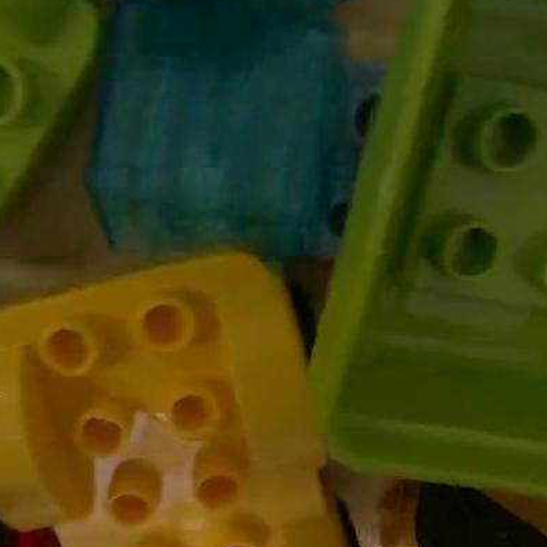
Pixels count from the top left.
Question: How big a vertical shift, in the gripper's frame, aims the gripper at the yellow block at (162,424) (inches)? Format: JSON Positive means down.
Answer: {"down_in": -0.8}

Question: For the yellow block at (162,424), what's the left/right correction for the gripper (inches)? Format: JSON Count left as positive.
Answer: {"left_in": 0.3}

